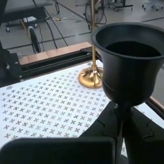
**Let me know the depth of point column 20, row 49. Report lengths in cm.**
285.7cm

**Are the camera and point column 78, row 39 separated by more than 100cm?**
Yes

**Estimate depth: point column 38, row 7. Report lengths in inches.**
36.4in

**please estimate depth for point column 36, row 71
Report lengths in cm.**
60.3cm

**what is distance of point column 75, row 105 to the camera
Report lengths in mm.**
257mm

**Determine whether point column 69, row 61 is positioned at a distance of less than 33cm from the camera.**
No

